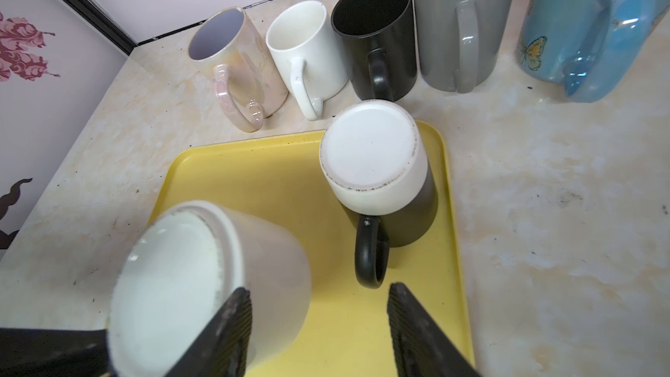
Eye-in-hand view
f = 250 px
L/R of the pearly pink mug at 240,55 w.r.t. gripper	Left.
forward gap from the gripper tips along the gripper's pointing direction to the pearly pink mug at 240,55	25 centimetres.
